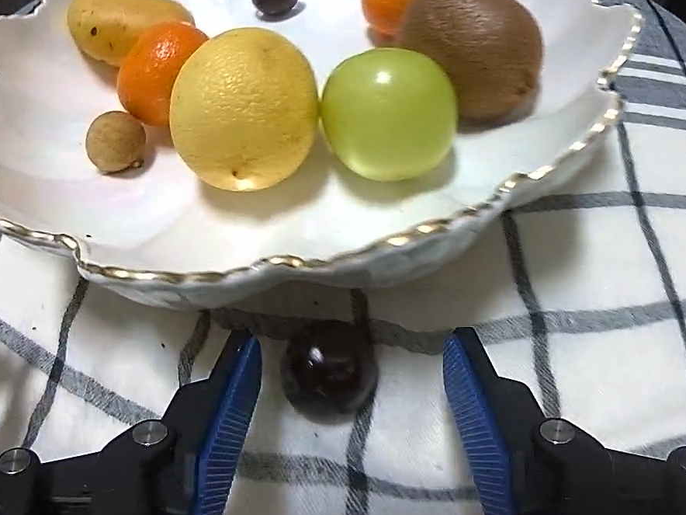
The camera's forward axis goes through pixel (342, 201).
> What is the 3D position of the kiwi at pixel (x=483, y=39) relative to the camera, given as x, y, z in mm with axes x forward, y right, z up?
[161, 48, 64]
